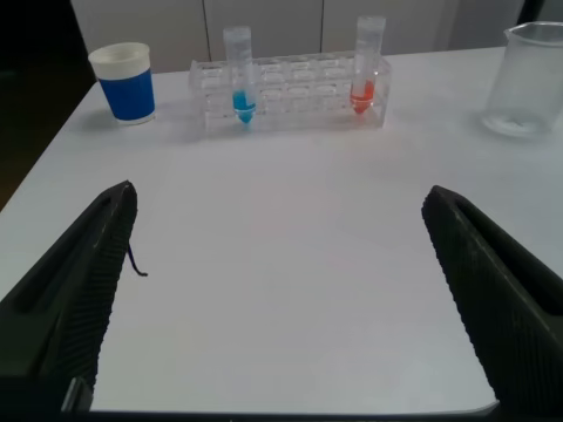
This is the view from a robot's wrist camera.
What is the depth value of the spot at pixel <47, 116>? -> 222.7 cm
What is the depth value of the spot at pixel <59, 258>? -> 8.0 cm
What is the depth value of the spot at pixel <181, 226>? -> 35.4 cm
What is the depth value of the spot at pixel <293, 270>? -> 31.6 cm
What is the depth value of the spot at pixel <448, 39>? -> 110.4 cm
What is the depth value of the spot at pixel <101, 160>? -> 44.4 cm
